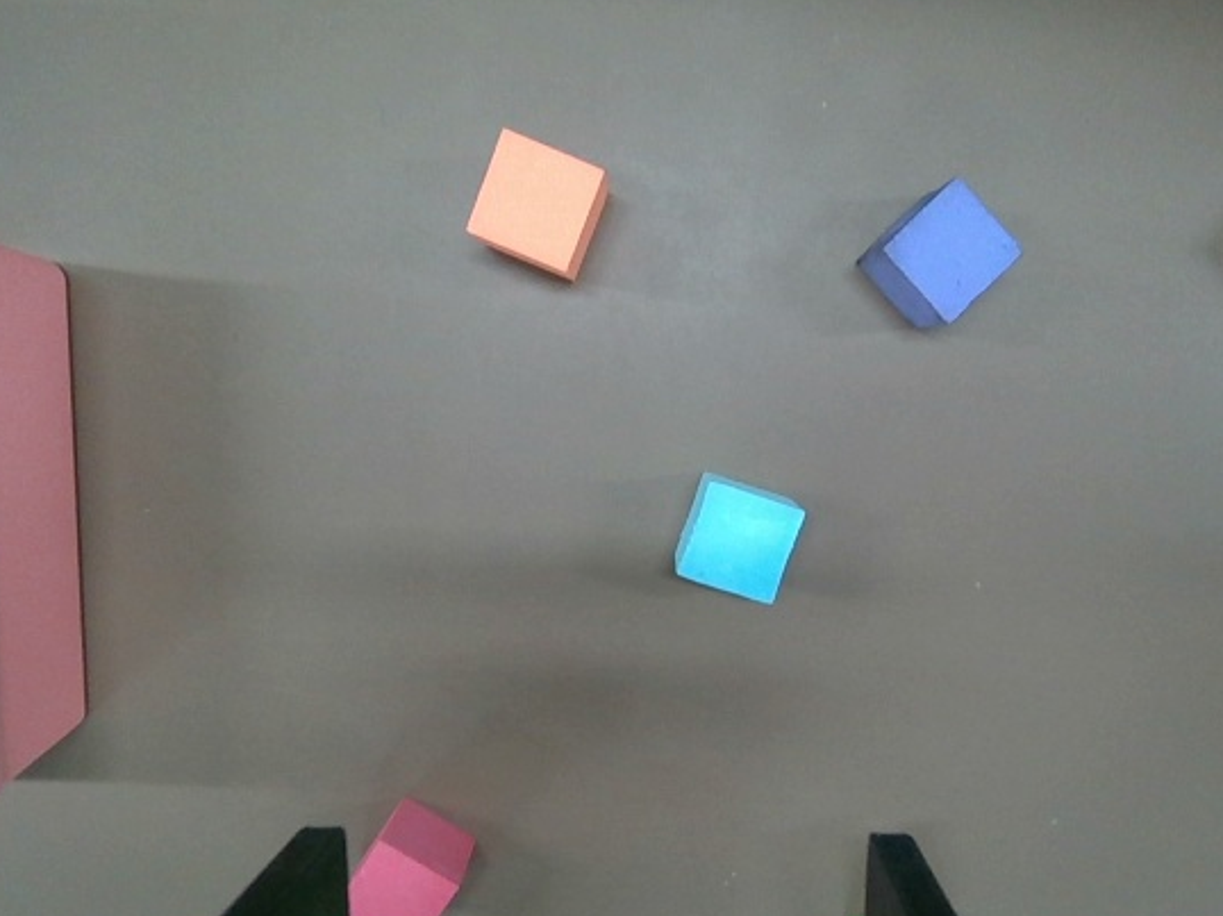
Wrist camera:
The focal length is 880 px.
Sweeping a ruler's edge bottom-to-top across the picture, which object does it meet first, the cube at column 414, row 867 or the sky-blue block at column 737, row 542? the cube
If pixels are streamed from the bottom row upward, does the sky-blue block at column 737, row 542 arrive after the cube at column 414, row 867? yes
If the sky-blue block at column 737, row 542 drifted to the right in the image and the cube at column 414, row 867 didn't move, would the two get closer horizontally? no
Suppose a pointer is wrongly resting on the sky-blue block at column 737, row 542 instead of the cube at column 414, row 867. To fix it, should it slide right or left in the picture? left
